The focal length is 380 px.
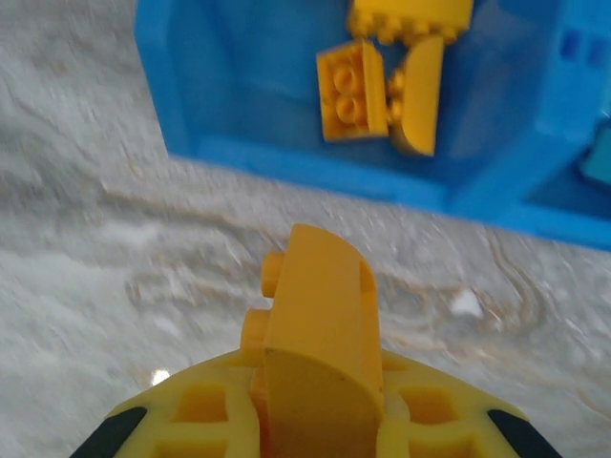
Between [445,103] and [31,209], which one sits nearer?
[445,103]

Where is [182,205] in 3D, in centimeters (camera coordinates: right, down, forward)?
(-8.1, -1.5, 23.7)

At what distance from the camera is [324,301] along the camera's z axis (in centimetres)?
6.9

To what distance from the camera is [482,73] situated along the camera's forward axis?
17.7 cm

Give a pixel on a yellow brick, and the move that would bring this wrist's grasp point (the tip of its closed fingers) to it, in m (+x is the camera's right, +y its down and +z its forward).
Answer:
[320,325], offset (0.000, -0.019, -0.030)

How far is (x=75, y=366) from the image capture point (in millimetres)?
243

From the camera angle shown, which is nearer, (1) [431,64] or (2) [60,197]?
(1) [431,64]

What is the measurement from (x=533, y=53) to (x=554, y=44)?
0.011m

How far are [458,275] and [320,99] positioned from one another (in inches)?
5.76

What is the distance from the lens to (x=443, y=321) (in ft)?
0.835

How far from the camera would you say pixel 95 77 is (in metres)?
0.226

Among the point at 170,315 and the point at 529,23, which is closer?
the point at 529,23

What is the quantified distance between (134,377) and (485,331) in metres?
0.239

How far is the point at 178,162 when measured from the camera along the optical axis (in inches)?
9.22

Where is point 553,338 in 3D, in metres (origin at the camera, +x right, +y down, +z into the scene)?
(0.171, 0.076, 0.260)

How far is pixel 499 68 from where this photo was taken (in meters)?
0.162

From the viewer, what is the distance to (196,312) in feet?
0.801

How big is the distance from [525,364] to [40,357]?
0.328 meters
